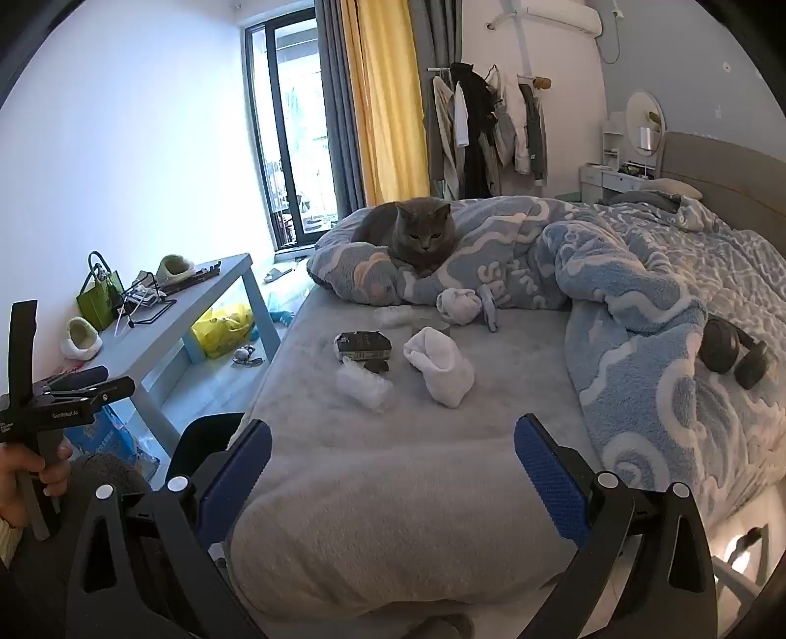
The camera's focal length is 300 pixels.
Input: Suppose someone stood far beyond both objects, looking straight back toward the camera. Which would be farther from them, the grey cat at 416,229 or the white sock at 448,373?
Options: the white sock | the grey cat
Output: the white sock
Input: Using a depth slice that isolates whichever of the grey cat at 416,229 and the white sock at 448,373 is nearer, would the slice contain the white sock at 448,373?
Options: no | yes
Output: yes
Input: A graduated filter darkens the photo progressively toward its top edge. Which of the white sock at 448,373 or the grey cat at 416,229 gets darkened more?
Options: the white sock | the grey cat
Output: the grey cat
